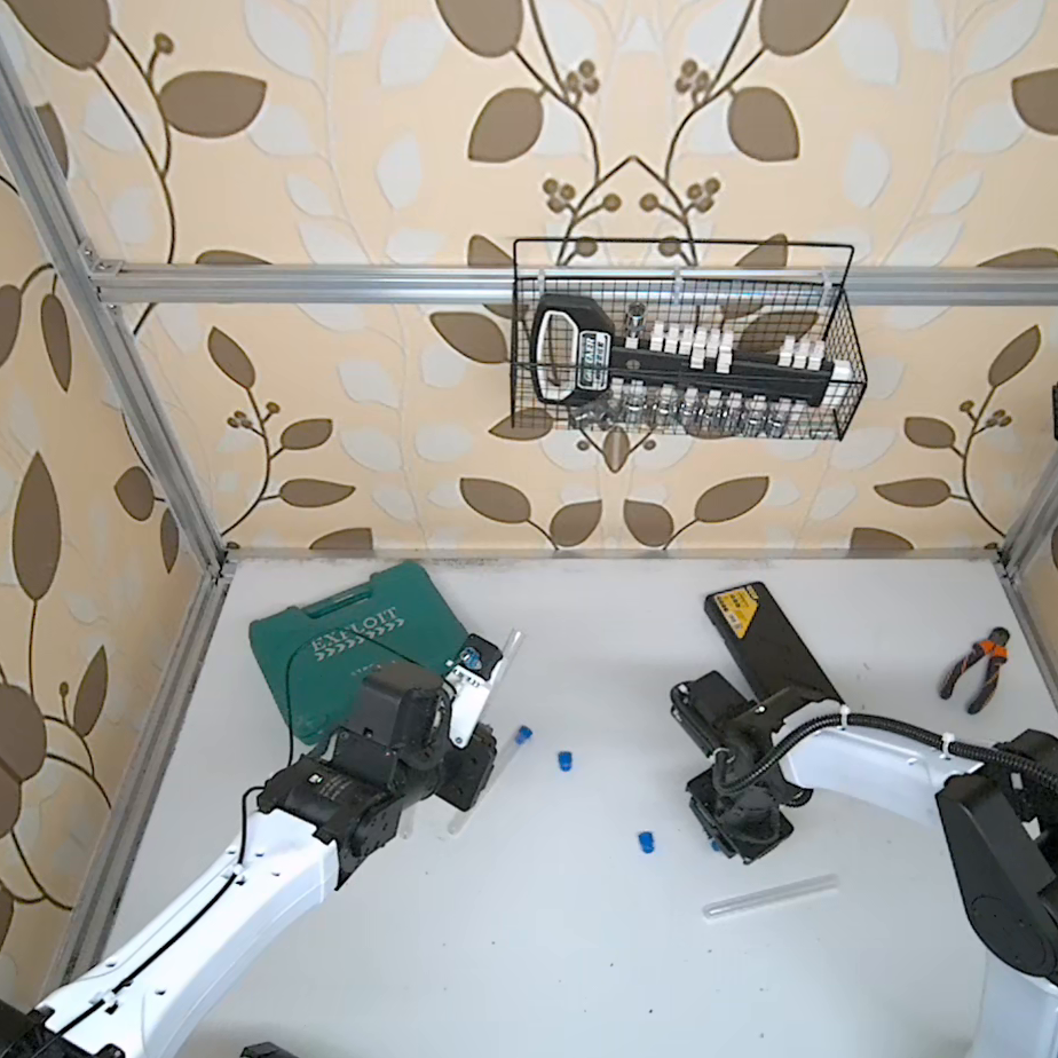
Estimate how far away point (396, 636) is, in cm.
107.3
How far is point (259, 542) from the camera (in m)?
1.258
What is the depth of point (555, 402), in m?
0.921
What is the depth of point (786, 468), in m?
1.154
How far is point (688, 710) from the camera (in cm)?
79.6
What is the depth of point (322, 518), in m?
1.217
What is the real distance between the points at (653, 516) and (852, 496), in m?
0.280
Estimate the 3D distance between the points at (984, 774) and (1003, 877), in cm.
6.8
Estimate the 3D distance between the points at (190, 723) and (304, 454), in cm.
38.2
